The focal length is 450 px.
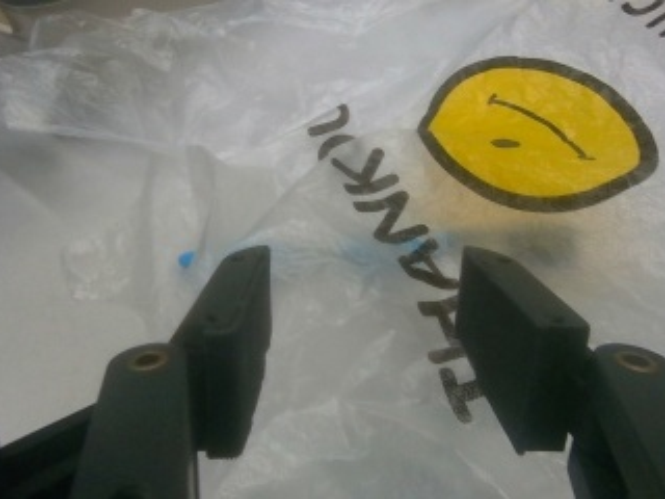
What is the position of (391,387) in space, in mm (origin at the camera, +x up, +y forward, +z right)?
(-54, 177, 23)

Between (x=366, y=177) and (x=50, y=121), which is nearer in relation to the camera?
(x=366, y=177)

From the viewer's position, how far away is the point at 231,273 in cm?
9.2

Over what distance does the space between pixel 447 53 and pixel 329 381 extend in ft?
0.795

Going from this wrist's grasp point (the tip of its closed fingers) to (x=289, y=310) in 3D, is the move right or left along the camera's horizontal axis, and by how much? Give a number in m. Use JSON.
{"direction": "left", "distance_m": 0.026}

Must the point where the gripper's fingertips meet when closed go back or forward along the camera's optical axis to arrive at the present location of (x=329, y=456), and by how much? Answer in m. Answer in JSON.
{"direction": "forward", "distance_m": 0.052}

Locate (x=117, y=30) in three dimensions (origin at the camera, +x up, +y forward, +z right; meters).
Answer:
(0.148, 0.300, -0.145)

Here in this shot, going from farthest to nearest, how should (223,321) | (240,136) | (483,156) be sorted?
(240,136), (483,156), (223,321)

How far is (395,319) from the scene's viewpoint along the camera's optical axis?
0.638ft

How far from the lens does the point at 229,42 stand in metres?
0.357

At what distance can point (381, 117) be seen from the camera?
0.912ft

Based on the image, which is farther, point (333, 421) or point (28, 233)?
point (28, 233)

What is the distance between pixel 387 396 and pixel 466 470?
37mm

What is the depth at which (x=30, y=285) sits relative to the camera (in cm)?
22.8

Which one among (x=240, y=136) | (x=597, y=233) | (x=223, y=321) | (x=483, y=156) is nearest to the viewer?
(x=223, y=321)

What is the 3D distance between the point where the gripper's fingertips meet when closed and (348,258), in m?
0.104

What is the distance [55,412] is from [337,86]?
245 mm

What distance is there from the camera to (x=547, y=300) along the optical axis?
0.263 feet

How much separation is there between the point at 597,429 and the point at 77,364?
0.666 feet

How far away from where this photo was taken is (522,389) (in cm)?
7.6

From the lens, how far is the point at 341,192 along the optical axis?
243mm

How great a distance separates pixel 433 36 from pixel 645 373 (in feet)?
1.030

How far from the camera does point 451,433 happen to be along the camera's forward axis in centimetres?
16.5

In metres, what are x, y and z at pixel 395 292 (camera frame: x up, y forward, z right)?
(-0.019, 0.202, 0.028)

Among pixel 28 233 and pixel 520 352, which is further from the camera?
pixel 28 233

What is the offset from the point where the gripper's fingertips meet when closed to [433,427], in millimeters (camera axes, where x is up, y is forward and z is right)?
(-59, 54, 30)

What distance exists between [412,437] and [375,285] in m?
0.067
